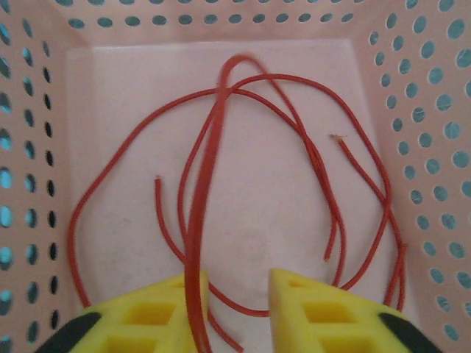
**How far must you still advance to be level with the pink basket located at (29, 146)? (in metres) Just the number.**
0.049

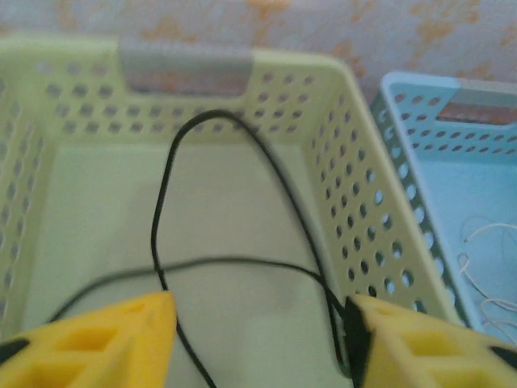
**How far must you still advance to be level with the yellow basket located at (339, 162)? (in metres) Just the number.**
0.132

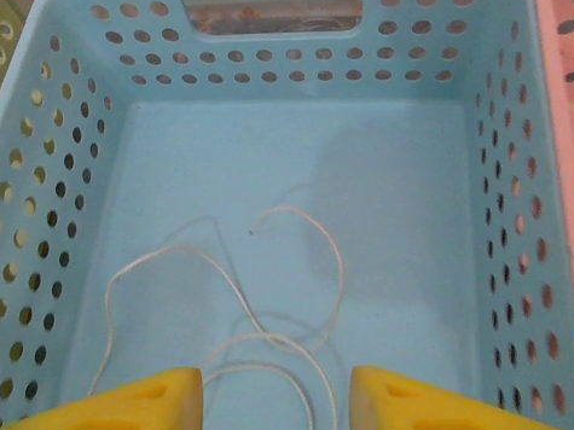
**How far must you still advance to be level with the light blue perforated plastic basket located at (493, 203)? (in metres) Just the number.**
0.111

